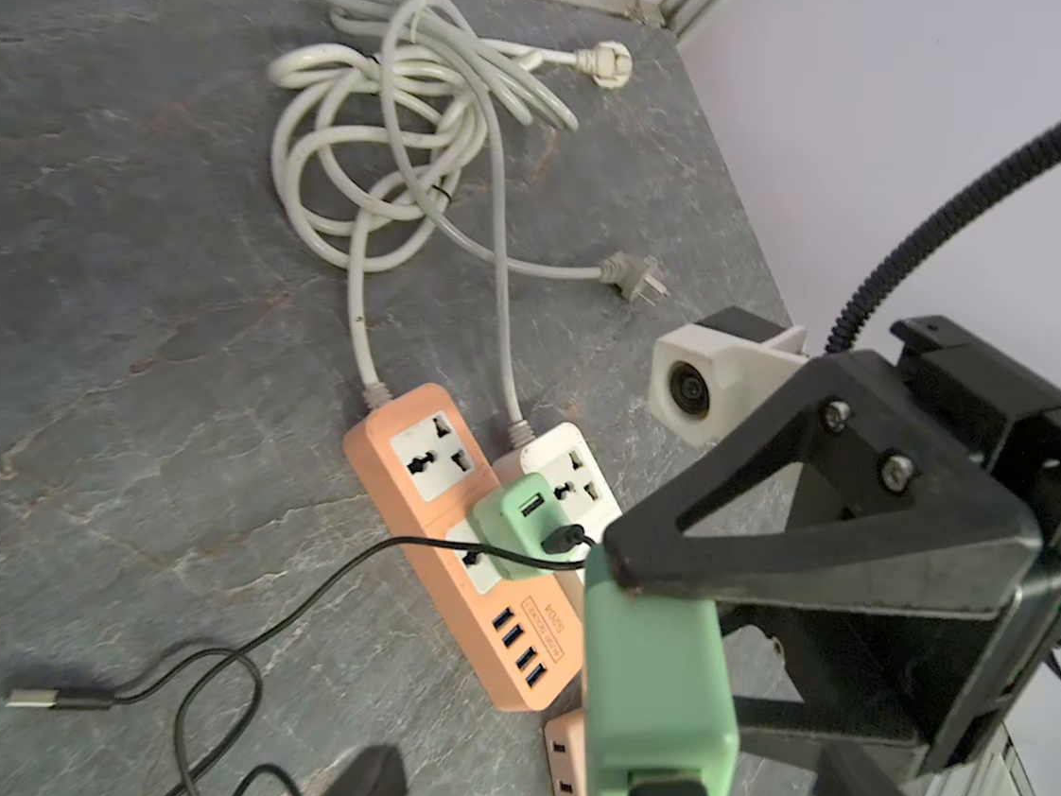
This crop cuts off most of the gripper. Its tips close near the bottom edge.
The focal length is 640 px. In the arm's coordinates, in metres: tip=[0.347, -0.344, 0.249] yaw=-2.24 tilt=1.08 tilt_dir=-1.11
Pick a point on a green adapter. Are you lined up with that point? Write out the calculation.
Green adapter: pixel (657, 677)
Where the gripper would land if it went straight down: (244, 763)
Offset right in the image ≈ 0.013 m
Offset up in the image ≈ 0.014 m
Image right, in the arm's axes = (cos(yaw), sin(yaw)) = (cos(-2.24), sin(-2.24)) = (-0.620, -0.784)
Image up, in the arm's axes = (-sin(yaw), cos(yaw)) = (0.784, -0.620)
Move = offset right · image right + offset up · image up = 0.013 · (-0.620, -0.784) + 0.014 · (0.784, -0.620) = (0.003, -0.019) m
New position = tip + move = (0.347, -0.344) + (0.003, -0.019) = (0.350, -0.363) m
Length of the move = √(0.003² + (-0.019)²) = 0.019 m
Lined up (within 0.02 m)? 0.019 < 0.02, so yes
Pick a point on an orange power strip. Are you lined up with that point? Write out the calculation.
Orange power strip: pixel (411, 448)
Where the gripper would land if it went straight down: (244, 763)
Offset right in the image ≈ 0.038 m
Offset up in the image ≈ 0.127 m
Image right, in the arm's axes = (cos(yaw), sin(yaw)) = (cos(-2.24), sin(-2.24)) = (-0.620, -0.784)
Image up, in the arm's axes = (-sin(yaw), cos(yaw)) = (0.784, -0.620)
Move = offset right · image right + offset up · image up = 0.038 · (-0.620, -0.784) + 0.127 · (0.784, -0.620) = (0.076, -0.109) m
New position = tip + move = (0.347, -0.344) + (0.076, -0.109) = (0.423, -0.453) m
Length of the move = √(0.076² + (-0.109)²) = 0.133 m
Lined up (within 0.02 m)? 0.133 ≥ 0.02, so no
